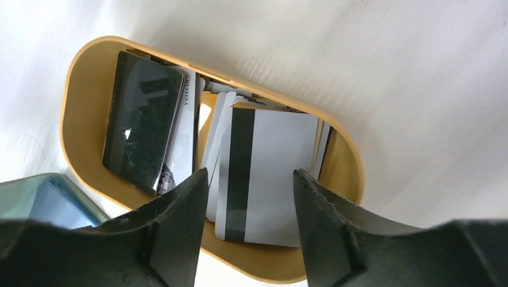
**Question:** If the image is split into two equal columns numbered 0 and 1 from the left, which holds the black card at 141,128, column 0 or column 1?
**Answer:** column 0

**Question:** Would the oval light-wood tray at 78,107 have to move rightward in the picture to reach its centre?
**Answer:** yes

